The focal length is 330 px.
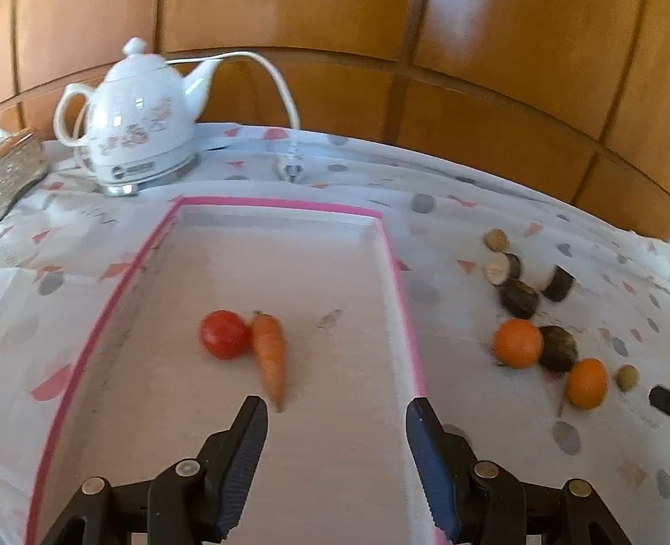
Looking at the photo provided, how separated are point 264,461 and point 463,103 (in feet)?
1.70

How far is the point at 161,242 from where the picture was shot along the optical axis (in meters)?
0.24

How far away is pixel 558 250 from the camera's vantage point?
393 mm

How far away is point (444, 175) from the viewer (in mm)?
489

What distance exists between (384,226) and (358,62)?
301mm

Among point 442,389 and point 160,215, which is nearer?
point 442,389

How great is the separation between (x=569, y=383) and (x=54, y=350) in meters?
0.39

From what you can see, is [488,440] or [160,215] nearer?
[488,440]

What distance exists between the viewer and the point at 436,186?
0.44 metres

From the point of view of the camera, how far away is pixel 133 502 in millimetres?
56

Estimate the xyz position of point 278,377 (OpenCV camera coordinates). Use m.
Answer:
(-0.031, 0.057, 0.173)

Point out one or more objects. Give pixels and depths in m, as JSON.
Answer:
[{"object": "carrot", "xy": [271, 353], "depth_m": 0.179}, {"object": "tomato", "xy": [225, 334], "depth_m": 0.178}, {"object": "pink-rimmed tray", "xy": [394, 285], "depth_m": 0.227}, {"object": "dark round fruit", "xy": [559, 348], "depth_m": 0.219}, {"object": "white kettle", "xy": [141, 128], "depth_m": 0.307}]

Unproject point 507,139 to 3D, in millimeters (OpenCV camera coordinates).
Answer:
(280, -228, 464)

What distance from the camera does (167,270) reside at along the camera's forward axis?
9.58 inches

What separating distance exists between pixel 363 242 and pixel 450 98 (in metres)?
0.32

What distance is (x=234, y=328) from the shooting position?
0.18 metres

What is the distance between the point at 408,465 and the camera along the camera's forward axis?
0.494 ft
